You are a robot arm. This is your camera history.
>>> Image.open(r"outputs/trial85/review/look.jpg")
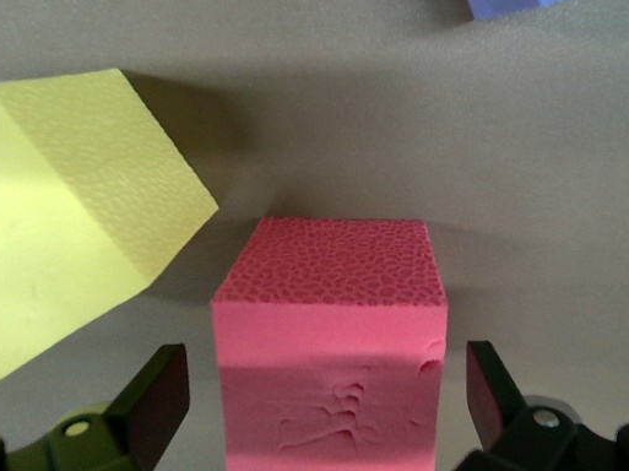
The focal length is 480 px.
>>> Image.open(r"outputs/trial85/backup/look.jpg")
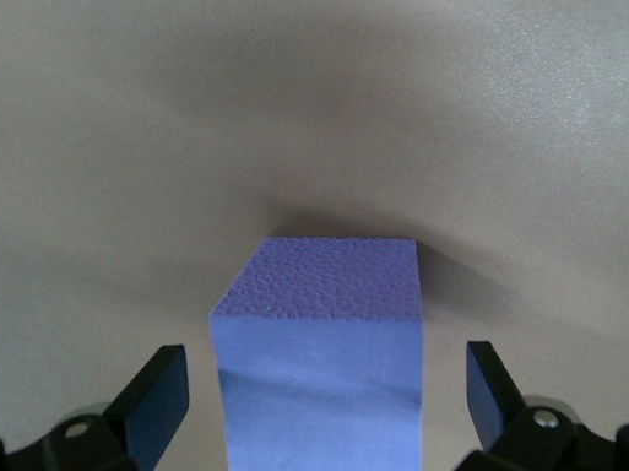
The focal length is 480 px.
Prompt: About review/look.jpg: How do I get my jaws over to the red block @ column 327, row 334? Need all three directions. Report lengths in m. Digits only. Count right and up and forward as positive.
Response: (0.003, 0.024, -0.038)

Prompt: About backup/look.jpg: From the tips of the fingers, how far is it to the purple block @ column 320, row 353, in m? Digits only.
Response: 0.032

